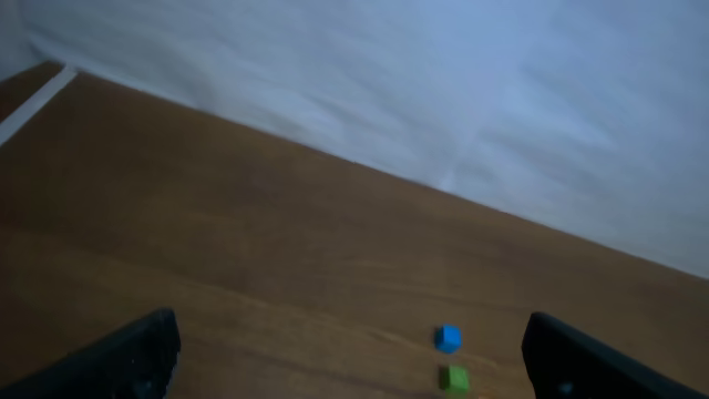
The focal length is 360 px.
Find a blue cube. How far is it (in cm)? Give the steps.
Pixel: (449, 341)
Edges: (448, 325), (448, 353)
Size in the image = 353 - 325 = 28 px
Physical size: about 3.9 cm
Depth = focal length * physical size / size in the image = 360 * 3.9 / 28 = 50.1 cm
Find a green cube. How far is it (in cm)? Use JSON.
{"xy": [454, 375], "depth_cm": 46.4}
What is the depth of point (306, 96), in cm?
71.5
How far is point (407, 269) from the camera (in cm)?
61.2
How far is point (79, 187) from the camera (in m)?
0.517
